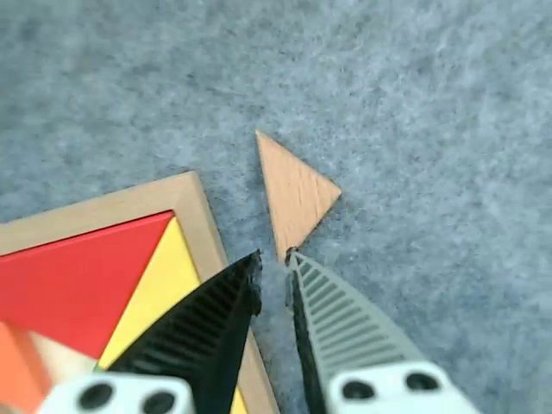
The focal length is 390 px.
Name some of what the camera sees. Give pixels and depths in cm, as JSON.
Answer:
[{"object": "square wooden tray", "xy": [194, 215], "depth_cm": 13.3}, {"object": "plain wooden triangle", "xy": [297, 191], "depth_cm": 12.9}]

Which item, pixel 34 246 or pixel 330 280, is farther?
pixel 34 246

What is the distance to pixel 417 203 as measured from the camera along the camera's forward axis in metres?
0.14

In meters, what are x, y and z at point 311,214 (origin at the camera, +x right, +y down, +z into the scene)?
(0.012, 0.002, 0.131)

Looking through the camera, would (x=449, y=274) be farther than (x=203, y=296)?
Yes

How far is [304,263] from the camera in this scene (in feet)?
0.40

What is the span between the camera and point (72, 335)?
0.15m

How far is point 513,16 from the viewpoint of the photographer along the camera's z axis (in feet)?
0.39

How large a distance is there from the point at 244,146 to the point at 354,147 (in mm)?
38

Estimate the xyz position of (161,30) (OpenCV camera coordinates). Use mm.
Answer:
(-36, -56, 123)

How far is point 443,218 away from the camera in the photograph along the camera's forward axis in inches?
5.48

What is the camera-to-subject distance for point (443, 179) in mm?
135

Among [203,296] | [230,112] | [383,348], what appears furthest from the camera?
[230,112]

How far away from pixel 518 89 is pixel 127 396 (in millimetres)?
139

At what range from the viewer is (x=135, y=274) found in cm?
13.8

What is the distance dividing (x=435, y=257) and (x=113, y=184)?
120 mm

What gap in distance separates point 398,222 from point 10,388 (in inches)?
6.49

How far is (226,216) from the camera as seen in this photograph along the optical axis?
0.463ft
